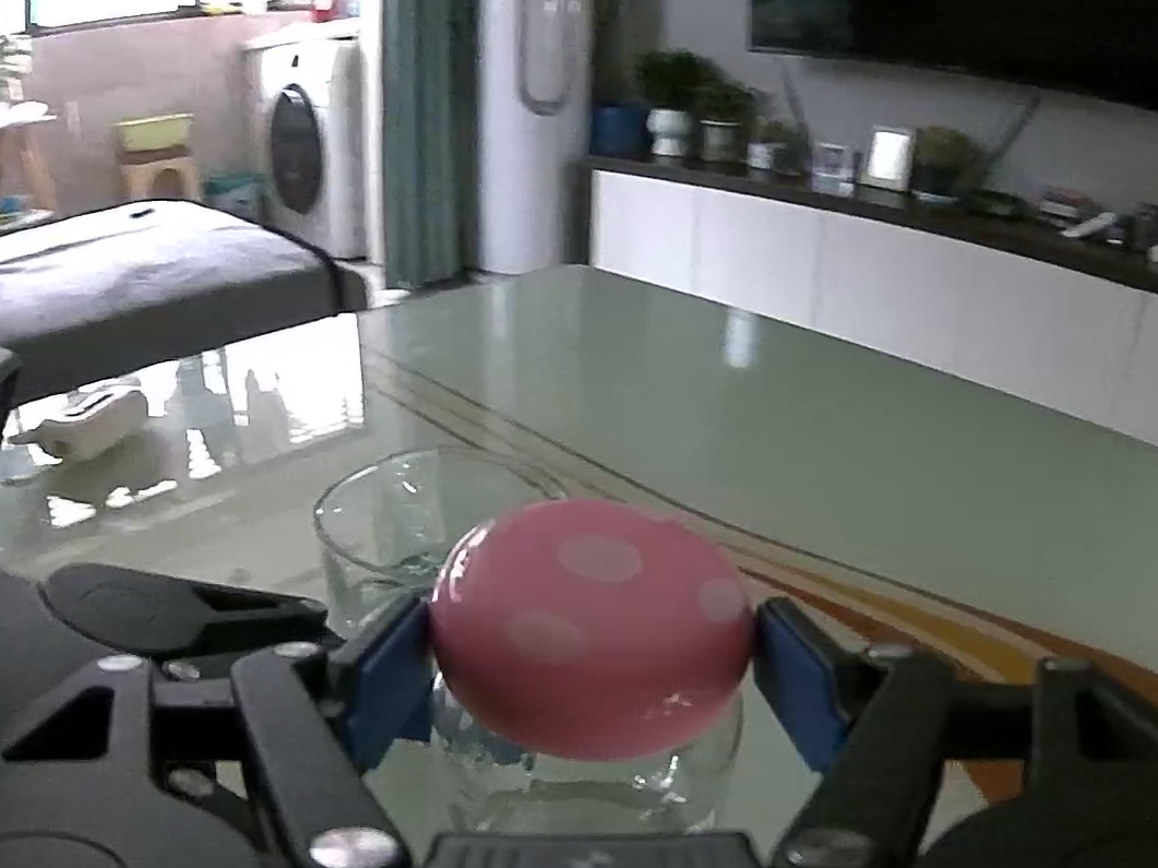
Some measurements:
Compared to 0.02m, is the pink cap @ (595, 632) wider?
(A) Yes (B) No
A
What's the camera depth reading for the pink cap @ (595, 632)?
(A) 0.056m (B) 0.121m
B
